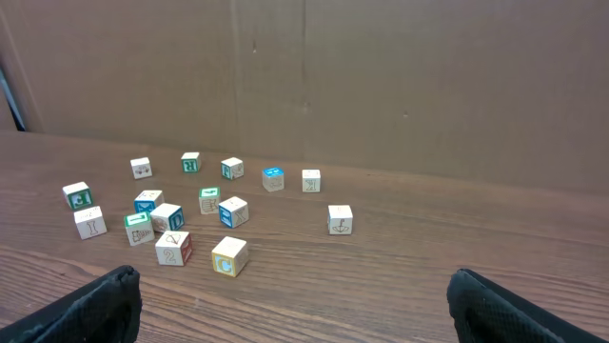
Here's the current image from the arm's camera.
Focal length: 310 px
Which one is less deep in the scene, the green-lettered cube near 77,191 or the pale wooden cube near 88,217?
pale wooden cube
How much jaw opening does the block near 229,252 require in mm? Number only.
42
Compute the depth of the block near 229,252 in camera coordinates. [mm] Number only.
341
